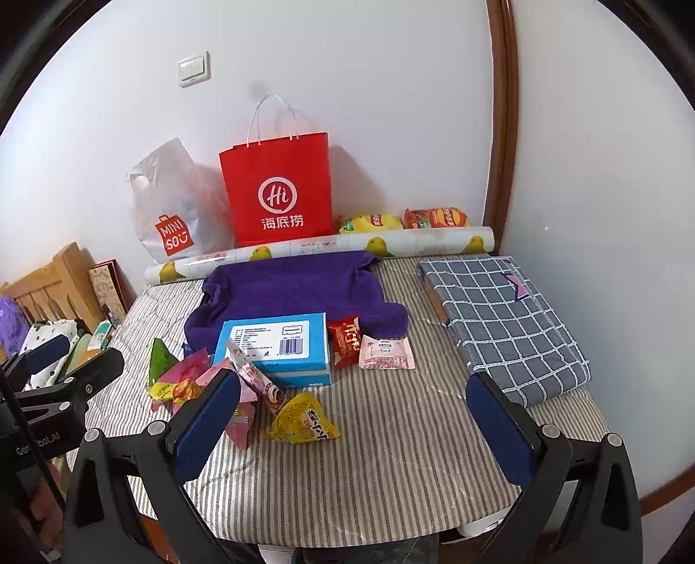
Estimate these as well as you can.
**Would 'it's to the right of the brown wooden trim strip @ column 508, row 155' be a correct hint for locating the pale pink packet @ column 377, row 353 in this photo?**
No.

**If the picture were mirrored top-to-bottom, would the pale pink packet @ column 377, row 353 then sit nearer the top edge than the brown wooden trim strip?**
Yes.

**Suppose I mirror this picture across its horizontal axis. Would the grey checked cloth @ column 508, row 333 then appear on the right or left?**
Right.

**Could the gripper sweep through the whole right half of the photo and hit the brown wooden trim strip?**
Yes.

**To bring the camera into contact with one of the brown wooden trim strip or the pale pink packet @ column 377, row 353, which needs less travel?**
The pale pink packet.

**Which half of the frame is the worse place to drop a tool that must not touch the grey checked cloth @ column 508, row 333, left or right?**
Right.

